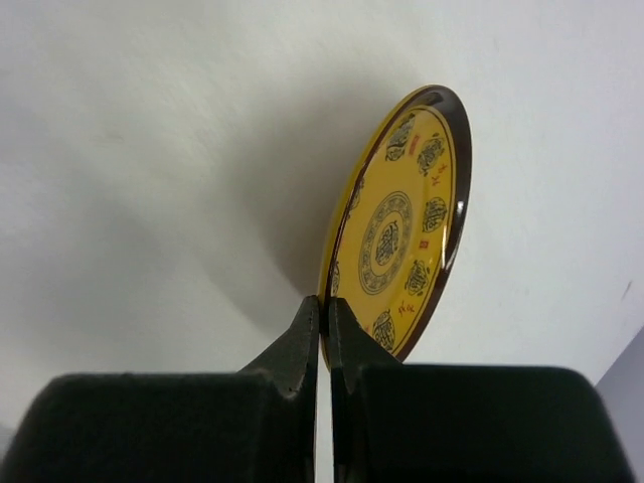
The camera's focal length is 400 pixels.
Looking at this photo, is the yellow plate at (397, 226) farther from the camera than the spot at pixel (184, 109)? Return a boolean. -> True
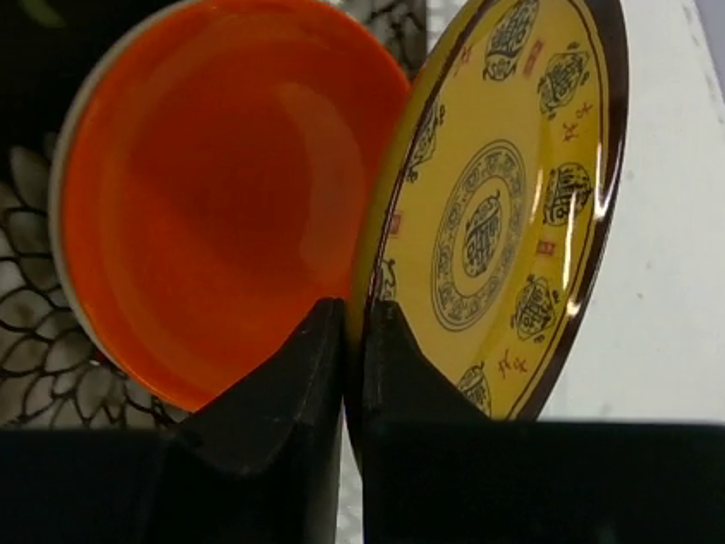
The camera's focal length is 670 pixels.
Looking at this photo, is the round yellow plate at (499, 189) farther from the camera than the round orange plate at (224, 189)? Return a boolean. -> False
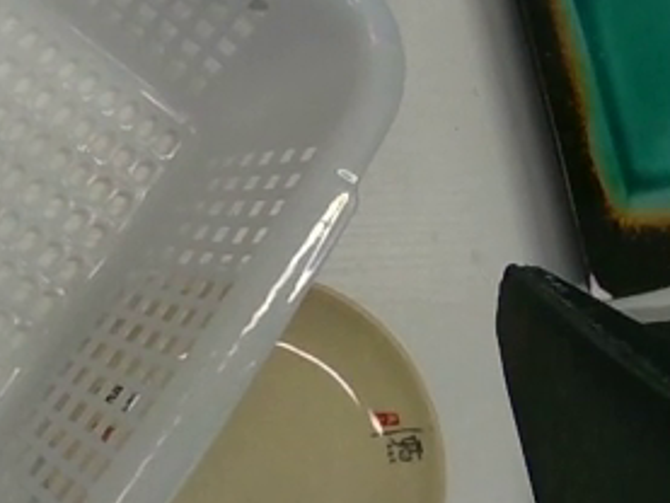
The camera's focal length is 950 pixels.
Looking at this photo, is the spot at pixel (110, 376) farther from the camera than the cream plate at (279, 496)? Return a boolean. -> False
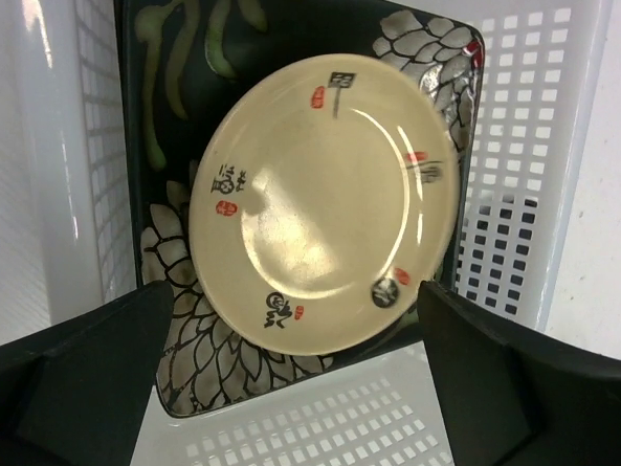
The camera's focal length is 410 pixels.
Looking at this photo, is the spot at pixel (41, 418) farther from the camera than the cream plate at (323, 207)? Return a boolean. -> False
